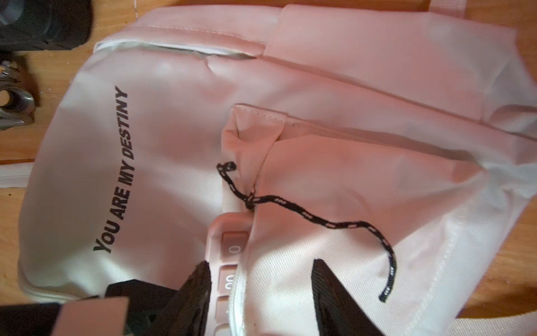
If a robot that mixes up left and right were told to grab the one on the right in this view, which of the white strap @ x=470, y=326 or the pink calculator @ x=224, y=242 would it grab? the pink calculator
Which is horizontally closer to the left edge of the image, the pink calculator @ x=224, y=242 or the white strap @ x=470, y=326? the pink calculator
With pixel columns counted from the left edge, is the centre column minus the bag @ x=368, y=114's column positive or negative? negative
If this photo were flipped upside down, would the pink calculator @ x=224, y=242 appear below the white strap @ x=470, y=326? yes
